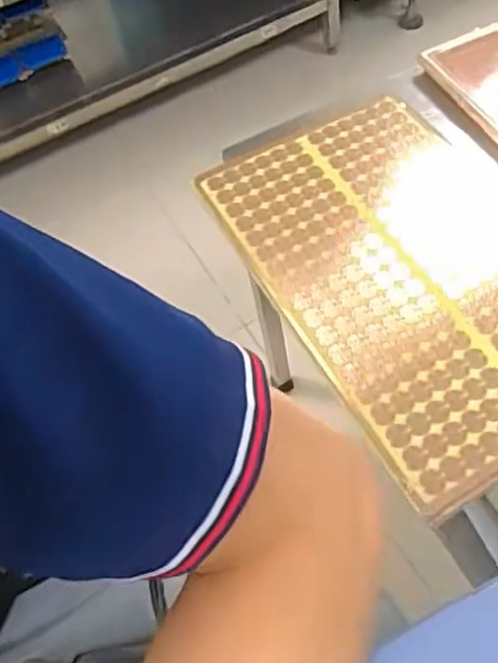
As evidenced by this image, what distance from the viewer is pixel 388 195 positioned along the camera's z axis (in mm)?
763

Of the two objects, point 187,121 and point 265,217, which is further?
point 187,121

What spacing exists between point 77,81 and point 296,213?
125.8 centimetres

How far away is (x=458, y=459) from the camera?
598 mm

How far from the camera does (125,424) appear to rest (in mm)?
194

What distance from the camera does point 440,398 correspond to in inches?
24.96

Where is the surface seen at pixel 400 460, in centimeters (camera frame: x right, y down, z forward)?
(13.8, 11.6, 60.7)

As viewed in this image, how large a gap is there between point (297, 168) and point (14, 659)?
22.51 inches

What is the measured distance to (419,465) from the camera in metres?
0.601

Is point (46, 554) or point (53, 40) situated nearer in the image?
point (46, 554)

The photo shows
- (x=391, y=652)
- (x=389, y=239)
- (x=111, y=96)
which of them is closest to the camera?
(x=391, y=652)

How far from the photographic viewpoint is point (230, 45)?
1747 millimetres

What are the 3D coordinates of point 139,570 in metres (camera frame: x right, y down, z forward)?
(-0.034, 0.077, 0.229)

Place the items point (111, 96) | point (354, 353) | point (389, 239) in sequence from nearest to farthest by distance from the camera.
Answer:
point (354, 353) → point (389, 239) → point (111, 96)

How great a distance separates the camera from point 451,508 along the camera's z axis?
58.1 cm

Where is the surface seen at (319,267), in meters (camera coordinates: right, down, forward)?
(0.078, -0.070, 0.723)

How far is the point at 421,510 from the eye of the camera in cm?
58.1

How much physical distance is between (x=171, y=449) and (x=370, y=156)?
0.681m

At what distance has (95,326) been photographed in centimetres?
19.2

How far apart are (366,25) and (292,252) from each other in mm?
1589

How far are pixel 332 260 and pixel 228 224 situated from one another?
134 millimetres

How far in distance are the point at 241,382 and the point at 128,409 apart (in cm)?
4.6

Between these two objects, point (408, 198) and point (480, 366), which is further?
point (408, 198)
